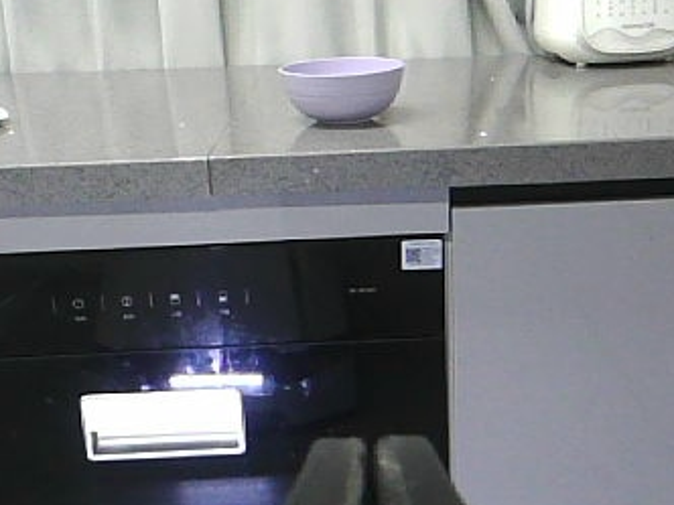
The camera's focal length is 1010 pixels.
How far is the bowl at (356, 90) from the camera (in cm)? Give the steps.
Real span ≈ 11.3 cm
Opposite edges: (287, 90), (396, 90)
Span in pixels = 396 − 287 = 109 px
Depth = focal length × real span / span in pixels = 1010 × 11.3 / 109 = 104.7 cm
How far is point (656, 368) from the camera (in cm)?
103.2
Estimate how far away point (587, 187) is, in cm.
97.2
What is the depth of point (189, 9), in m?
1.52
